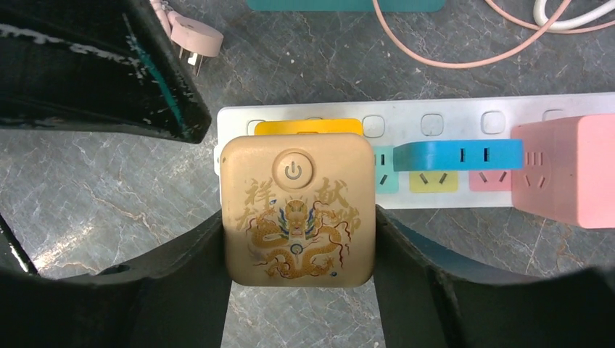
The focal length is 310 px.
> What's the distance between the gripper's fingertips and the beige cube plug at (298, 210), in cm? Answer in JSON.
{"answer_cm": 3.8}
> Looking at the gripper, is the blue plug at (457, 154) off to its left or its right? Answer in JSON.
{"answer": "right"}
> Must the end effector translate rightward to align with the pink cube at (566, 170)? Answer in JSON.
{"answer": true}
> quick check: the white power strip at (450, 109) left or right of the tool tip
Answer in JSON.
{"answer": "right"}
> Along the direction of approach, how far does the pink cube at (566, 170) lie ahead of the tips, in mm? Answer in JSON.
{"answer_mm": 27}
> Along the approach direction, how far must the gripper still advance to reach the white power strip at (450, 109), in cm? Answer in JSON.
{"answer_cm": 9.4}
